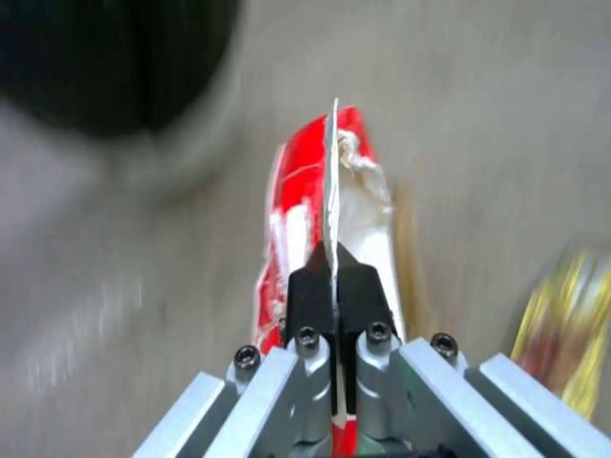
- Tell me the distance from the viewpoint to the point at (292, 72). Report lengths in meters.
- 0.566 m
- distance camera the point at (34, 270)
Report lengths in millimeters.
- 398 mm
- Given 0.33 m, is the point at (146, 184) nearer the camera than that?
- no
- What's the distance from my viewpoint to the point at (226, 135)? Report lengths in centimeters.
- 49.6 cm
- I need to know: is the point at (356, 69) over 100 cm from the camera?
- no
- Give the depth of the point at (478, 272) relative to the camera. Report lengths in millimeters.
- 360 mm
